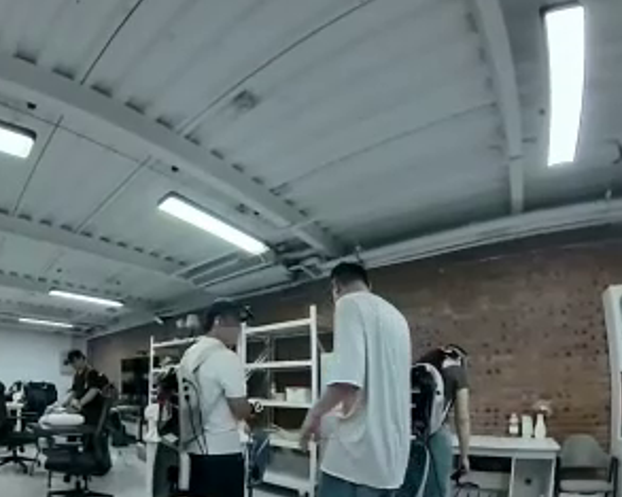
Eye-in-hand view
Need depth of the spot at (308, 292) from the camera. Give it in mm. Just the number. 4143
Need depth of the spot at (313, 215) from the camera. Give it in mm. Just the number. 3447
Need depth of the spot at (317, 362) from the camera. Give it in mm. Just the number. 3054
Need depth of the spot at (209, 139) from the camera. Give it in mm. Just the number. 2313
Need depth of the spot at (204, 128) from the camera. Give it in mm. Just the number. 2216
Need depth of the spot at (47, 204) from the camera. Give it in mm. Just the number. 2514
